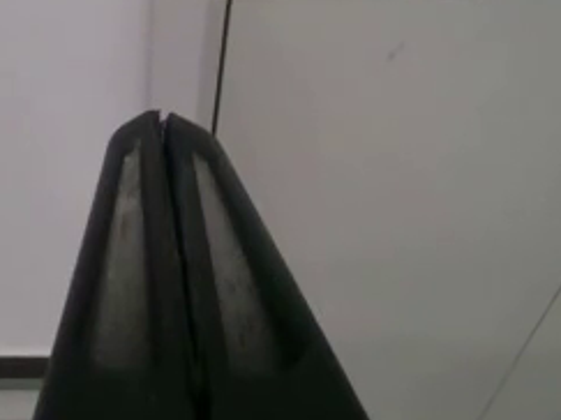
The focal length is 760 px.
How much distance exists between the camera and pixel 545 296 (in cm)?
61.4

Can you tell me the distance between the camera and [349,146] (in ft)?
1.525

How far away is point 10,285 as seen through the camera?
922 mm

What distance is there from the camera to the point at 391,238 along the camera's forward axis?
0.532 metres

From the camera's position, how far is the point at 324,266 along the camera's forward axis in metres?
0.537

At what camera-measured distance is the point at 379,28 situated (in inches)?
16.22

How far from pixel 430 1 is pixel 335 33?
0.164 ft

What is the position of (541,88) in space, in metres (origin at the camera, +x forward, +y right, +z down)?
(0.469, 0.143, -0.070)

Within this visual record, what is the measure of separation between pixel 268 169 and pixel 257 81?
0.215 ft

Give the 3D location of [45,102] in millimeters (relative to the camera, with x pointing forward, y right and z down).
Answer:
(747, -245, -111)

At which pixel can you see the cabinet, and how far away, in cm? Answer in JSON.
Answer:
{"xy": [451, 208], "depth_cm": 52.4}

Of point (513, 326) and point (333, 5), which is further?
point (513, 326)

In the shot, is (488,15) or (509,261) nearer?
(488,15)

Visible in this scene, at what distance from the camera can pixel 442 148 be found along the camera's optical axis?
19.05 inches

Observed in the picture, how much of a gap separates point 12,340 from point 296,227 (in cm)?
64.5

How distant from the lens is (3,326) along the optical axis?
0.976m

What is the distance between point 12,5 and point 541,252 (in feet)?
1.598

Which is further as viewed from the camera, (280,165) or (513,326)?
(513,326)
